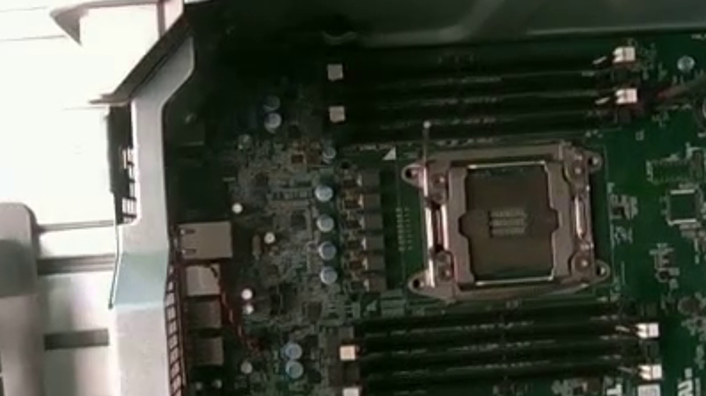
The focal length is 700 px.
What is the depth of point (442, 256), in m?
0.35
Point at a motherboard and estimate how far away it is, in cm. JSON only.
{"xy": [478, 269], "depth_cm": 35.1}
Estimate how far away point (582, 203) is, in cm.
35.1
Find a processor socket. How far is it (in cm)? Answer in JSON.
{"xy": [508, 224], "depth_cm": 35.2}
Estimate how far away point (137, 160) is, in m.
0.22
